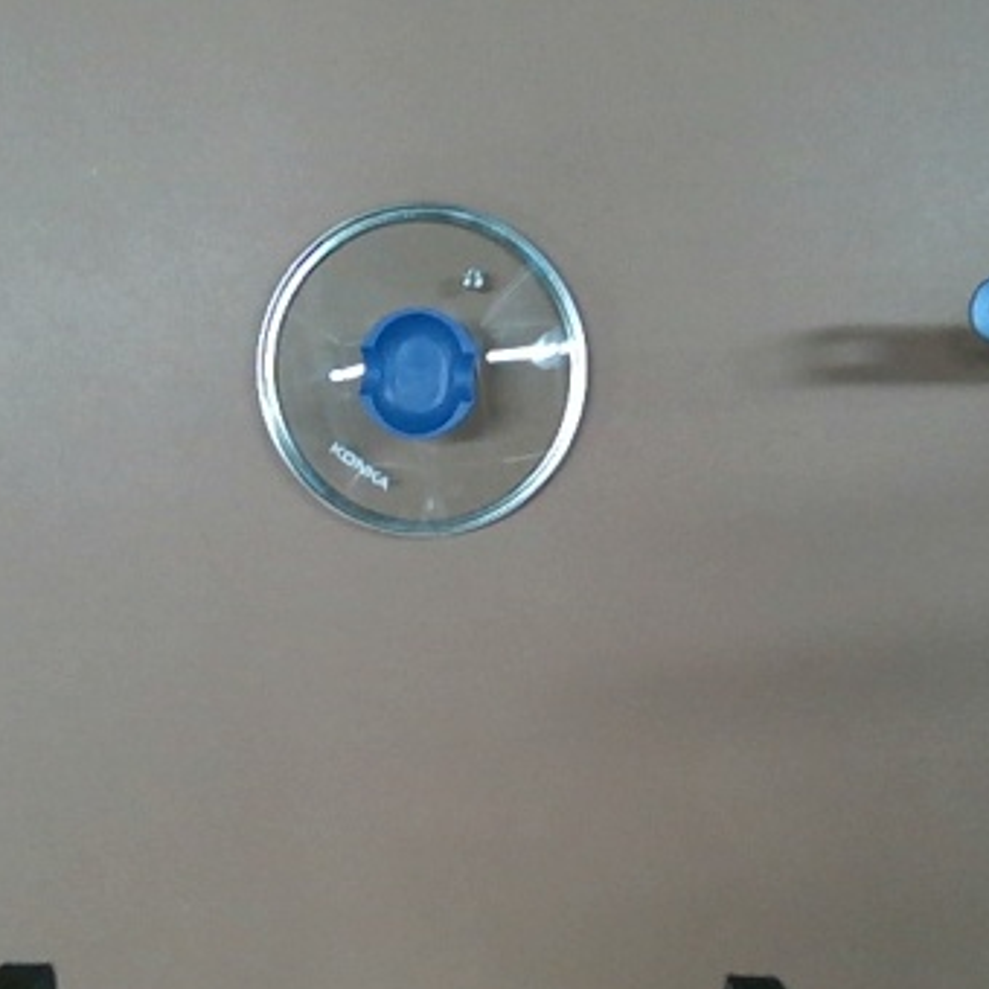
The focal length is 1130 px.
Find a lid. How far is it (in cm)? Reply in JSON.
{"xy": [426, 356], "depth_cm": 53.7}
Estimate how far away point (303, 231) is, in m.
0.584
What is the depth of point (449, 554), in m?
0.615
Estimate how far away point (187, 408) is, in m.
0.601
